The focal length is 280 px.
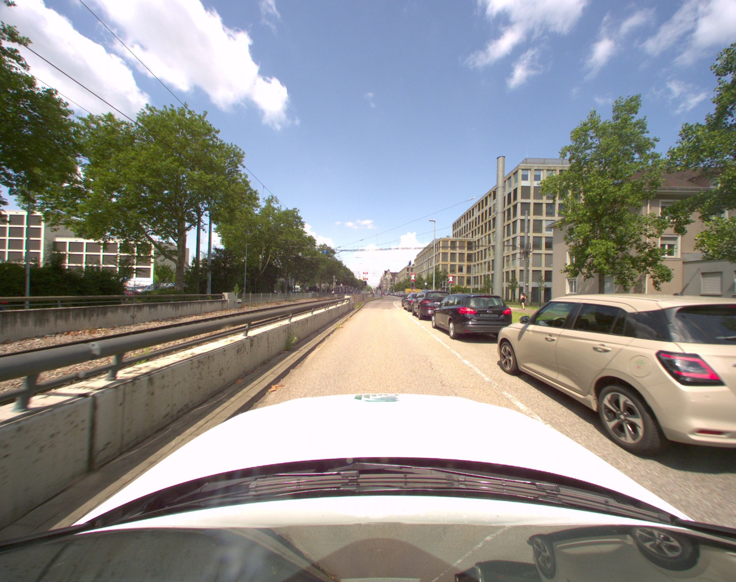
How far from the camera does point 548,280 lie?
6076 centimetres

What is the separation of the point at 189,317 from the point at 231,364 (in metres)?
14.1

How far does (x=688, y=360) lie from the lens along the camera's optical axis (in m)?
2.30

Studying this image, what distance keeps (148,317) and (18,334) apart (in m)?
4.97

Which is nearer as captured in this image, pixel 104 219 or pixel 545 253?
pixel 104 219

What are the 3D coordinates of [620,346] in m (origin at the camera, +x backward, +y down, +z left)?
(-2.73, 0.56, -2.46)

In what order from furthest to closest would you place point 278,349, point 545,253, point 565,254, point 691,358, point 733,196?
point 545,253
point 565,254
point 733,196
point 278,349
point 691,358

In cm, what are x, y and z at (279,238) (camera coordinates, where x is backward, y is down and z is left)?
(-4708, -856, 1601)

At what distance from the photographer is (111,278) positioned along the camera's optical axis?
2208cm

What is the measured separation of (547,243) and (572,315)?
6814 centimetres

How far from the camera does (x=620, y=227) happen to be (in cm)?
1896

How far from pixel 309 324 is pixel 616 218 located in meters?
25.9

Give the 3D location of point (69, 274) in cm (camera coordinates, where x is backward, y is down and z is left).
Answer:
(-1904, -100, 2096)

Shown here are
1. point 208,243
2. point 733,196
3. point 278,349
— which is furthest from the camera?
point 208,243

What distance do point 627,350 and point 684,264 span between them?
98.0ft

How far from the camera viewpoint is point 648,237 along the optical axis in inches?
870

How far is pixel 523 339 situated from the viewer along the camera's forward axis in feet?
15.1

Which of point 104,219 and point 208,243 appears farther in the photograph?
point 208,243

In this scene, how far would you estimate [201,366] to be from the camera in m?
3.38

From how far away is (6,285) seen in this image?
1559 cm

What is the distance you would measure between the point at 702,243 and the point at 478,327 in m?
12.7

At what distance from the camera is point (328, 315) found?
11981 mm

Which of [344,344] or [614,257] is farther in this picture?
[614,257]
